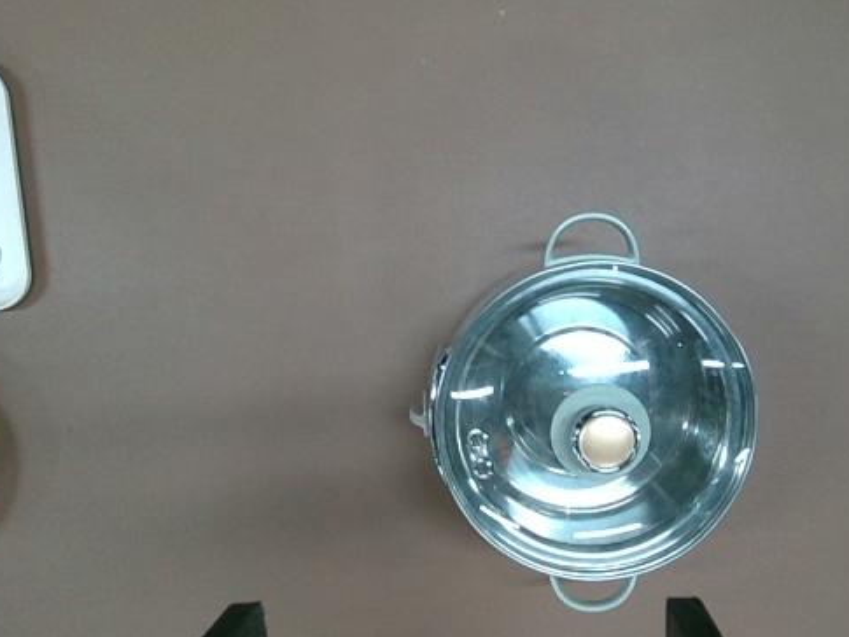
Measured side to side, is the pot seen at column 587, row 419 larger than 100mm? Write 1 for yes and 0 for no. -> 1
How far into the scene is the pot seen at column 587, row 419, counting from the camera? Give it in millimeters. Leave out the unit. -> 469
